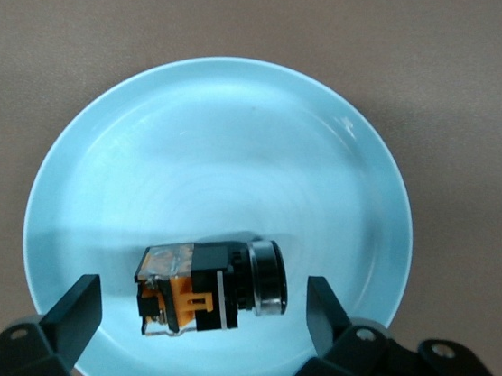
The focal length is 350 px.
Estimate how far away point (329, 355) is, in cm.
9.0
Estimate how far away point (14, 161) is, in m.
0.176
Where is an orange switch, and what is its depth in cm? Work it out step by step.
Location: (209, 285)
Edges: (138, 293), (285, 277)
Apparent span = √((285 − 138)² + (293 − 277)²) = 148 px
Real span ≈ 6.6 cm
Distance from the camera = focal length × real span ÷ apparent span = 350 × 6.6 ÷ 148 = 15.6 cm
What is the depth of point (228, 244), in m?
0.182
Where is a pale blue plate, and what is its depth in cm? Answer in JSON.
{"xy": [205, 123], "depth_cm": 17.2}
